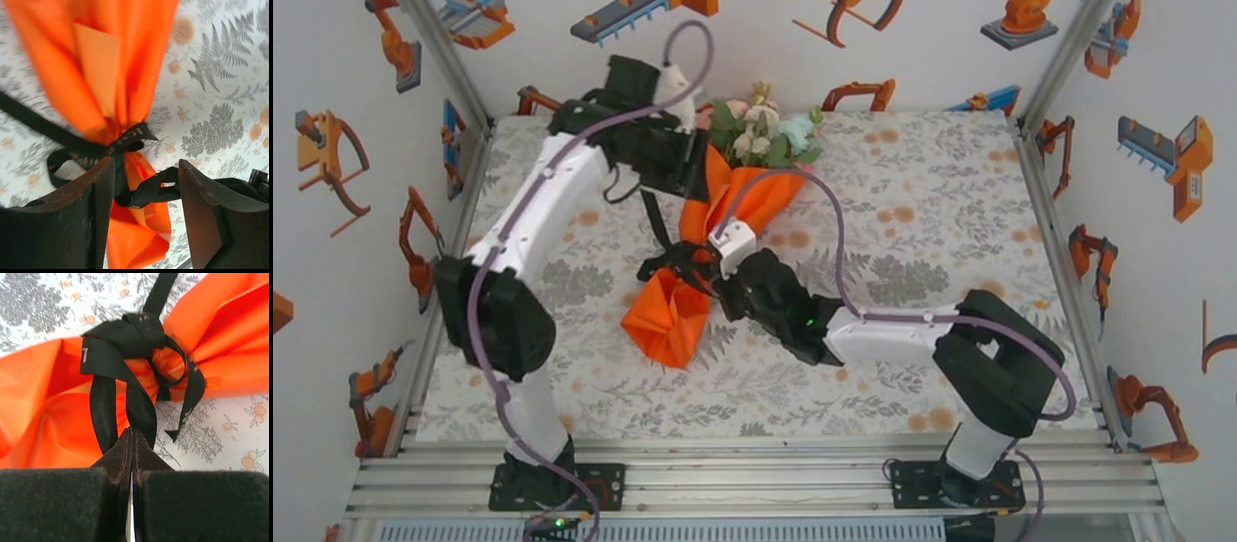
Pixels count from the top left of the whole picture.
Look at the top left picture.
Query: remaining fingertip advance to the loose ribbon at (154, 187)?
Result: 0.038 meters
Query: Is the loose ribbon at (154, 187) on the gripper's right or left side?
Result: right
